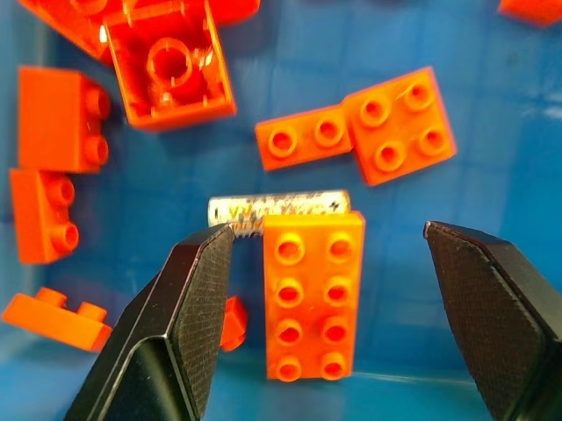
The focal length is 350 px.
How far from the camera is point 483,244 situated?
7.4 centimetres

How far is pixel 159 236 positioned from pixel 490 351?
106 mm

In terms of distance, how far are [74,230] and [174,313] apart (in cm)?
8.1

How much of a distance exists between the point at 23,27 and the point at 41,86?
28 millimetres

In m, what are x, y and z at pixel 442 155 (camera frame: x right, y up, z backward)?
(0.055, 0.018, -0.115)

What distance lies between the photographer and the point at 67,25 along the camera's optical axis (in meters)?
0.100

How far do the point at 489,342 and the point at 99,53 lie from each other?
0.422ft

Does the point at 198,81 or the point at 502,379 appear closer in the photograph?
the point at 502,379

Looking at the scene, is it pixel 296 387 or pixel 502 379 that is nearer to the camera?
pixel 502 379

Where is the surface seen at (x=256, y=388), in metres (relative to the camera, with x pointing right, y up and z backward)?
(-0.007, -0.062, -0.119)

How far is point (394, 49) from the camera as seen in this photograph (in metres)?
0.121

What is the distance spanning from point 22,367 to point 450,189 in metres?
0.161

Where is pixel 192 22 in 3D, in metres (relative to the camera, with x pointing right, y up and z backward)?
(-0.025, 0.056, -0.102)

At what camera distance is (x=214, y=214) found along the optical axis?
0.117m

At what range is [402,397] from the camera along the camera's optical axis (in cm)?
12.2

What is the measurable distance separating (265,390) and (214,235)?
0.065 meters

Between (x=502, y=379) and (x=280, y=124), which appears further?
(x=280, y=124)

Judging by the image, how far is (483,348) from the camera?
7.4 cm

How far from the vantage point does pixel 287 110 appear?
4.85 inches

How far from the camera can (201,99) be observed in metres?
0.109

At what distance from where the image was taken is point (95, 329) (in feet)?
0.382
